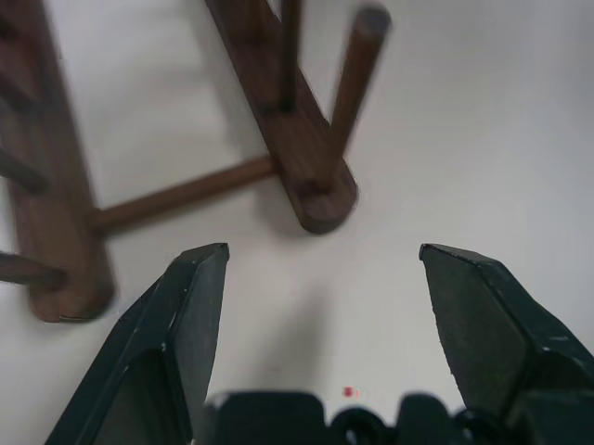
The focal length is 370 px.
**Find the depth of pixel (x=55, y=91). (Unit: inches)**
6.0

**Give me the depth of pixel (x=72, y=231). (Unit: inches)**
5.2

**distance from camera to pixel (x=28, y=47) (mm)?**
153

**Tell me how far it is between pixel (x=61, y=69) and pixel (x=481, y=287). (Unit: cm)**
18.8

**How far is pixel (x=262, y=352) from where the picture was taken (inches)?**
5.1

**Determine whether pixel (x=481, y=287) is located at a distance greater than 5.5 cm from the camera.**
Yes.

